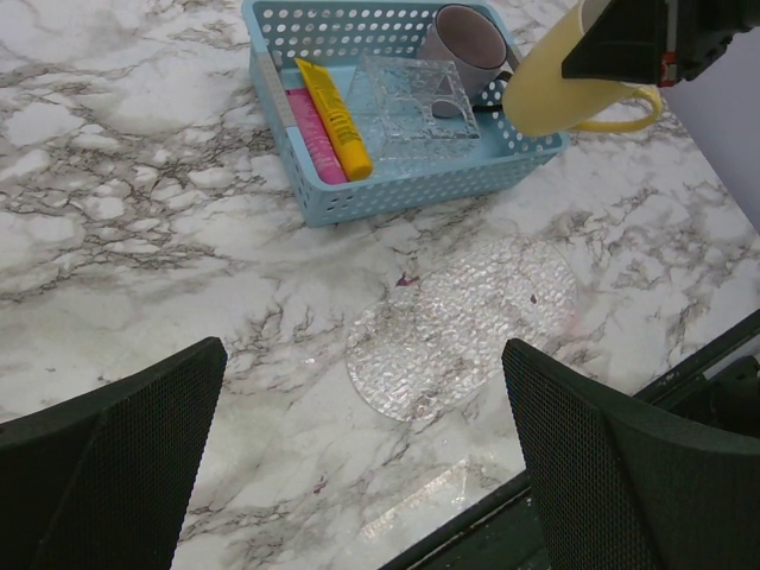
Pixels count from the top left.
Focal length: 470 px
Question: Along the approach vector, what's the offset from the TCP to the cream mug at (544,103) (cm)? A rough figure will do.
Answer: 29 cm

Question: Is the blue basket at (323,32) within a radius of 70 cm around the gripper fingertips? (yes/no)
Answer: yes

Question: hmm, the cream mug at (544,103)... left of my hand or right?
Answer: right

